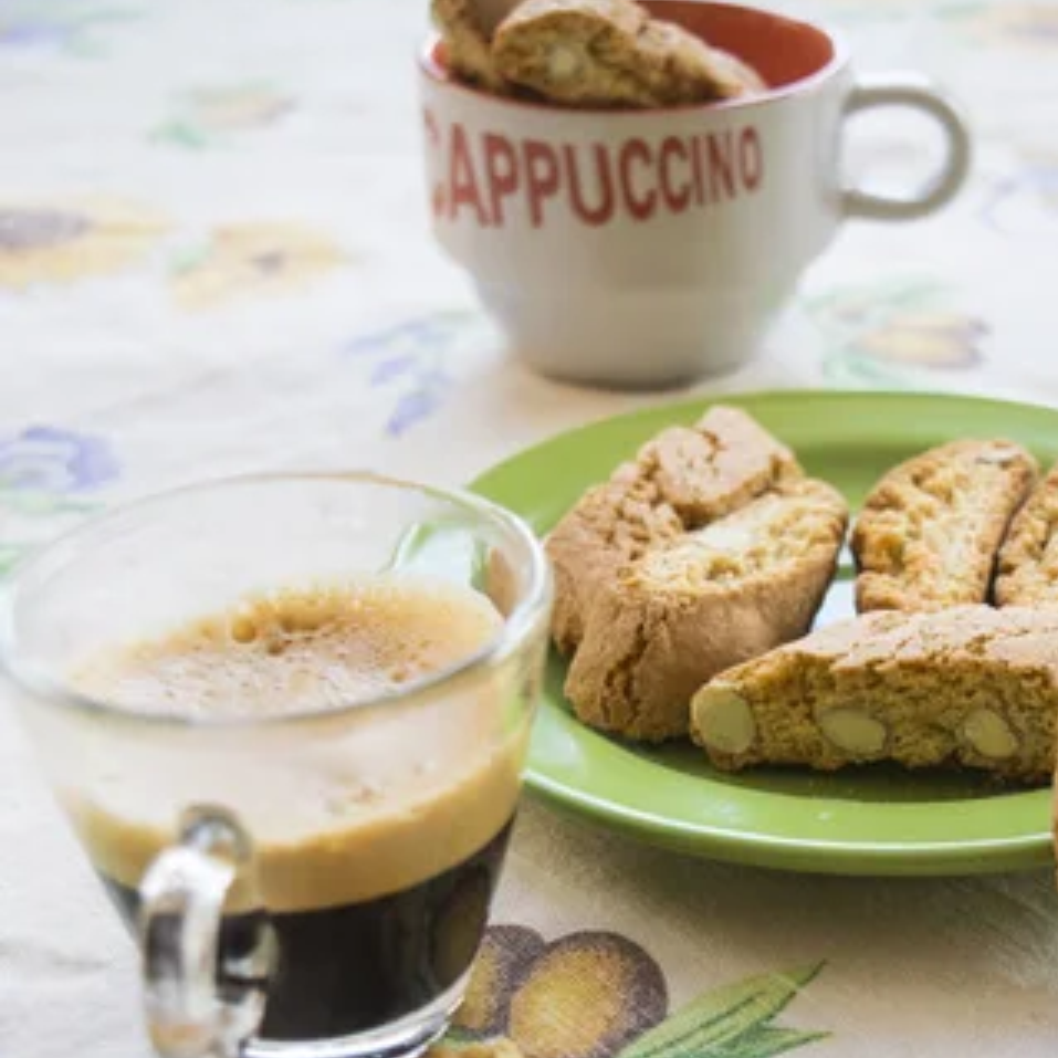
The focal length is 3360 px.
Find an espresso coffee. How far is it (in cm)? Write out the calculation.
Pixel: (326, 791)
Edges: (253, 601), (412, 1009)
Size in pixels = √((412 − 253)² + (1009 − 601)²) = 438 px
Real size ≈ 6.2 cm
Depth = focal length × real size / size in pixels = 3360 × 6.2 / 438 = 47.6 cm
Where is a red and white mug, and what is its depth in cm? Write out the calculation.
Pixel: (661, 200)
Edges: (449, 253), (960, 121)
Size in pixels = √((960 − 449)² + (253 − 121)²) = 528 px
Real size ≈ 10.6 cm
Depth = focal length × real size / size in pixels = 3360 × 10.6 / 528 = 67.5 cm
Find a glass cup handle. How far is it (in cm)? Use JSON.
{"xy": [194, 950], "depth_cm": 43.1}
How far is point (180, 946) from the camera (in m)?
0.430
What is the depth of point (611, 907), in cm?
52.7
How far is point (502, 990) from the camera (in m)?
0.510
